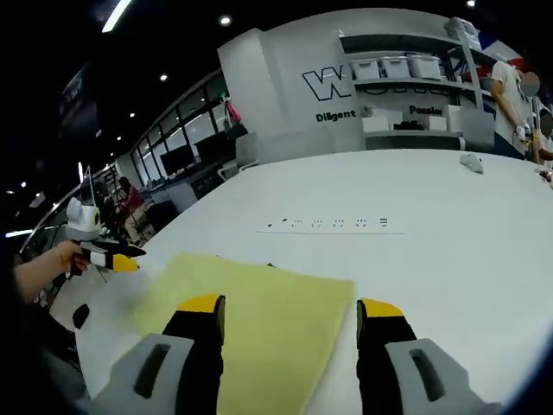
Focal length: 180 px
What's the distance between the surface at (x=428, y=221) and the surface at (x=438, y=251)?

approximately 8 centimeters

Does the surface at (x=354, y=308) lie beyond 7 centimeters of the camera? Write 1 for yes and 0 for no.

1

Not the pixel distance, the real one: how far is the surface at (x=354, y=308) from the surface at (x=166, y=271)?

approximately 37 centimeters

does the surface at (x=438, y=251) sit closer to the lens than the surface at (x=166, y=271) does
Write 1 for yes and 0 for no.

1

